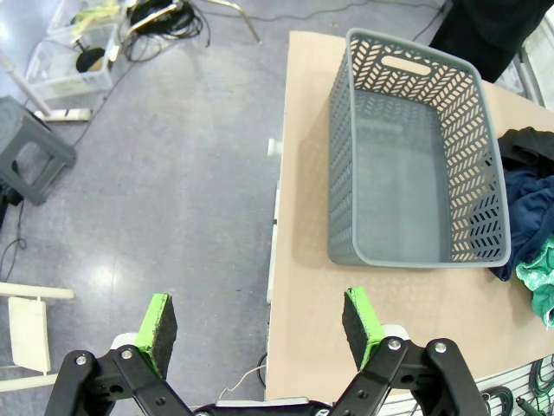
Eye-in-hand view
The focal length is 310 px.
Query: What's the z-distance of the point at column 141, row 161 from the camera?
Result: In camera coordinates, the point at column 141, row 161 has a depth of 51.7 in.
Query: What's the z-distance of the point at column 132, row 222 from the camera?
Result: In camera coordinates, the point at column 132, row 222 has a depth of 49.1 in.
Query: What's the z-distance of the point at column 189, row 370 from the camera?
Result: In camera coordinates, the point at column 189, row 370 has a depth of 44.3 in.
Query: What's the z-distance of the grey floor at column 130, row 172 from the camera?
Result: In camera coordinates, the grey floor at column 130, row 172 has a depth of 51.1 in.
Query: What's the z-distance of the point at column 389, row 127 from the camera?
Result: In camera coordinates, the point at column 389, row 127 has a depth of 18.5 in.
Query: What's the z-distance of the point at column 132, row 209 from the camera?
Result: In camera coordinates, the point at column 132, row 209 has a depth of 49.5 in.
